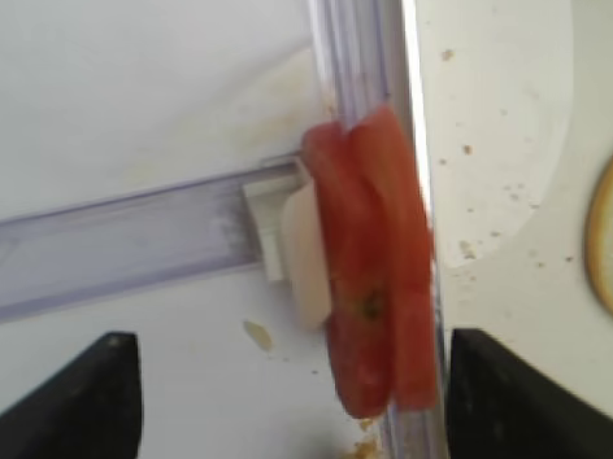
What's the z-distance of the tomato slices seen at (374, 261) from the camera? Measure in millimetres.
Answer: Roughly 168 millimetres
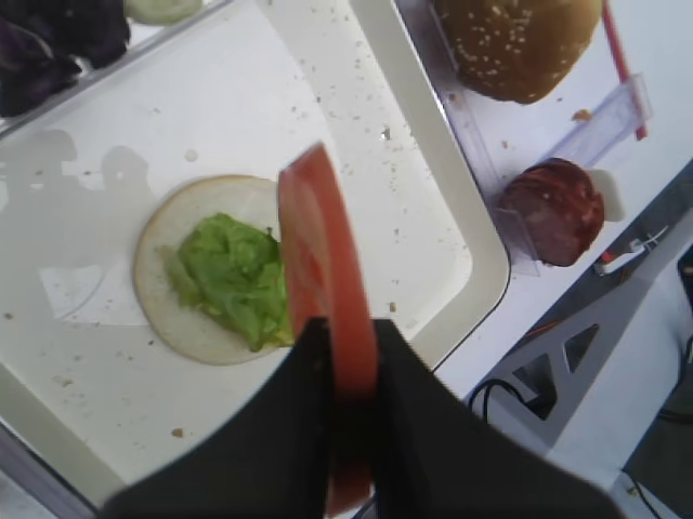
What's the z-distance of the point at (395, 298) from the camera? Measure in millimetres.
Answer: Roughly 326 millimetres
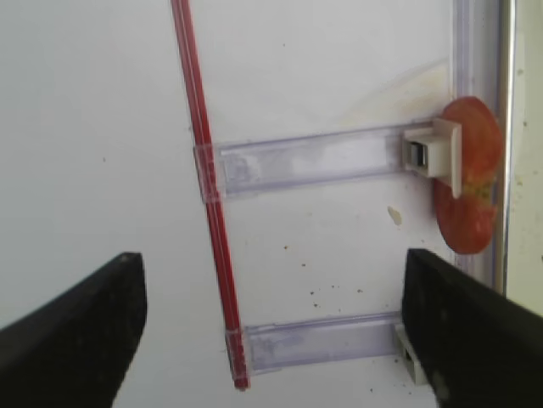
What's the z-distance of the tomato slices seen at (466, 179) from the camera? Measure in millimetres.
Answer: Roughly 227 millimetres
